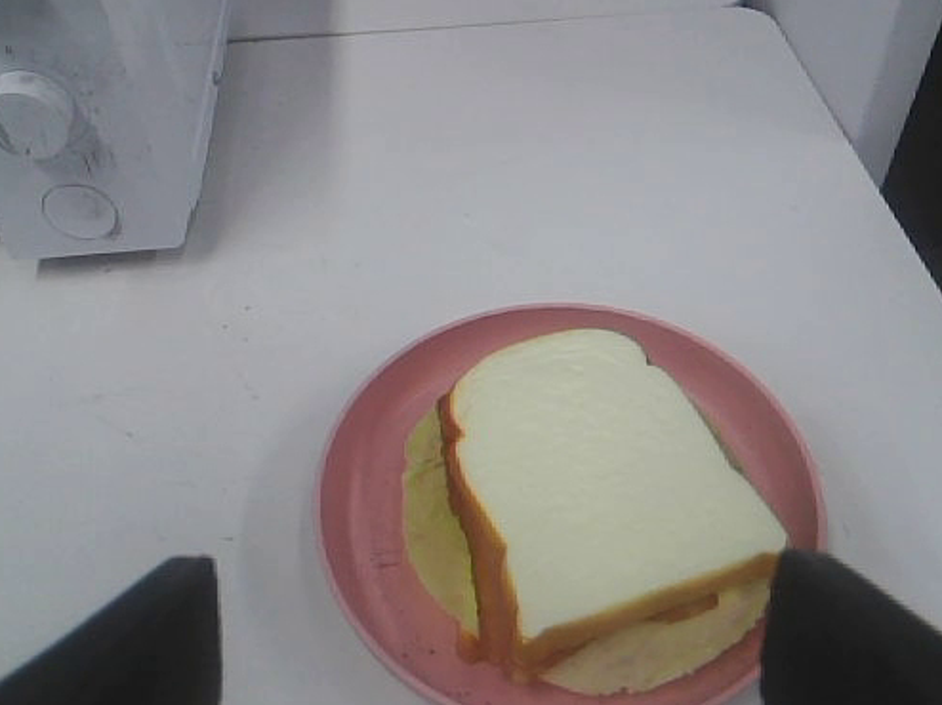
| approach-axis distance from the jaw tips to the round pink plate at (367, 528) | 0.260m. |
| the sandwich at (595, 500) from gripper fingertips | 0.248m. |
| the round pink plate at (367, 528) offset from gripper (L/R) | 0.048m left. |
